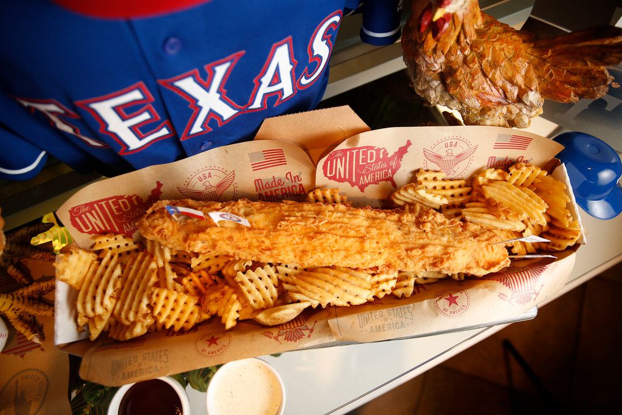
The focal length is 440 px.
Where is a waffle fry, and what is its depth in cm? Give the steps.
Position in the image: (333, 285)
Edge pixels: (291, 279), (370, 290)
Apparent span = sqrt((370 - 291)^2 + (290 - 279)^2) = 80 px
Real span ≈ 7.0 cm
Depth = focal length * real span / apparent span = 440 * 7.0 / 80 = 38.5 cm
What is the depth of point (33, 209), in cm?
43.7
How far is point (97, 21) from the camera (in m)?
0.25
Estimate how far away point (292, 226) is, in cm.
38.8
